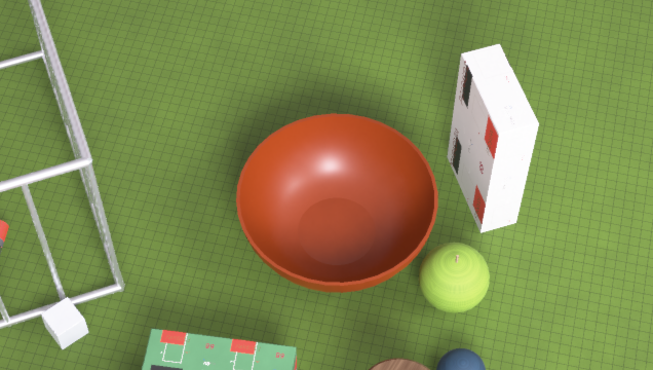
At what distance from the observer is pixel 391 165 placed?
1.30 meters

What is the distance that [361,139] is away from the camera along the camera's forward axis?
1.30m

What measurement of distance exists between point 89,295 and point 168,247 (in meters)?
0.09

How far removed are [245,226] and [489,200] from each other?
220 mm

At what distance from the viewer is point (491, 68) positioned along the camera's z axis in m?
1.19

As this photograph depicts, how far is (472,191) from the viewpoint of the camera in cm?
128.2

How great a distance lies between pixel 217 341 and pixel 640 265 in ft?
1.32

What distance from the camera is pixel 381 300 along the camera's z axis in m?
1.26

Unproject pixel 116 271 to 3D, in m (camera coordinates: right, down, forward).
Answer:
(-0.186, 0.077, 1.229)

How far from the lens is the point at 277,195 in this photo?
1296mm

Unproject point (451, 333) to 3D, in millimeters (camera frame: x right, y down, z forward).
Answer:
(112, 133, 1239)

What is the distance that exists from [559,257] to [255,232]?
28.2cm

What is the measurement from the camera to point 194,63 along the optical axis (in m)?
1.40

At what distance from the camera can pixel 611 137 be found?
1.35 metres

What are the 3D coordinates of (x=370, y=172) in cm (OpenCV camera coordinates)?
(4.1, -1.2, 130.8)

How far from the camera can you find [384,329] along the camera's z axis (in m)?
1.24

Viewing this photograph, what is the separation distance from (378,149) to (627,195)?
0.796 ft
